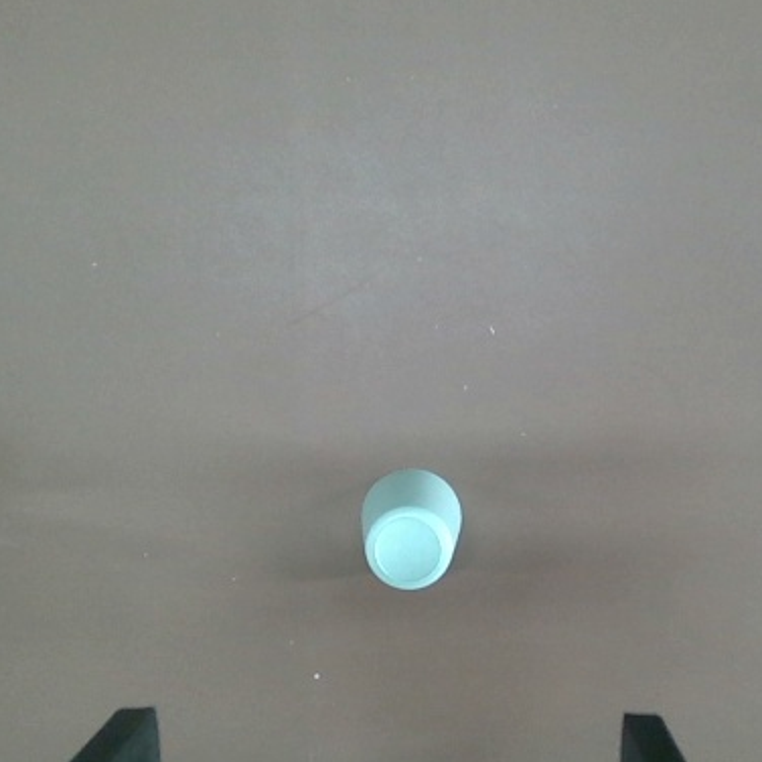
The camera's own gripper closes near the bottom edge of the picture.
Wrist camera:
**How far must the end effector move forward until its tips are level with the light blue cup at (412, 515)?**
13 in.

